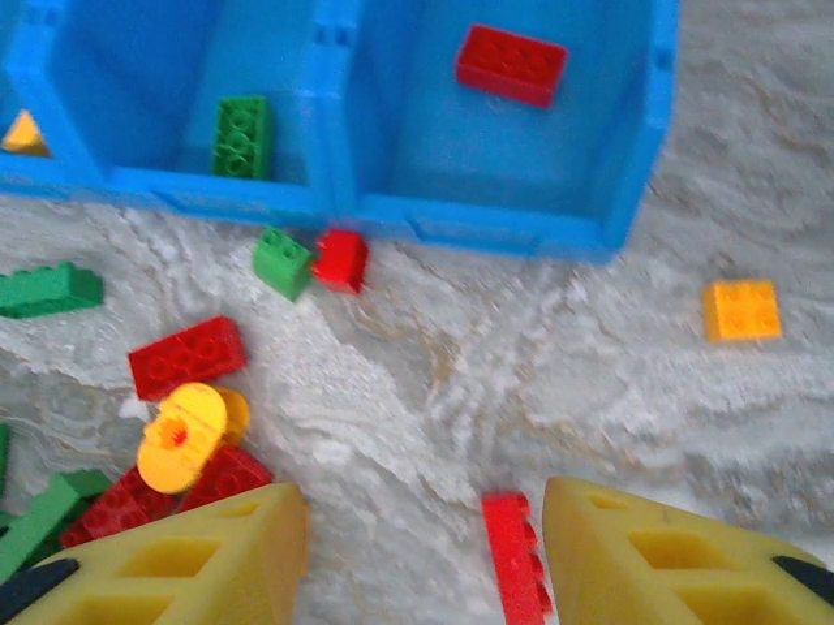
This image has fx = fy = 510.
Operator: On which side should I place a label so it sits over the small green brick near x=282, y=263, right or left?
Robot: left
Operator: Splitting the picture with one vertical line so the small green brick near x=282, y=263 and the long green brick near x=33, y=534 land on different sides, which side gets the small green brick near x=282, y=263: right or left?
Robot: right
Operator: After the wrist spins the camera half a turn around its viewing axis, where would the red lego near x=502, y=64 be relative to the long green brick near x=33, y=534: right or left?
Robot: left
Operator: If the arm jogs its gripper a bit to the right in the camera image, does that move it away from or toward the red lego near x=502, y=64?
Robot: toward
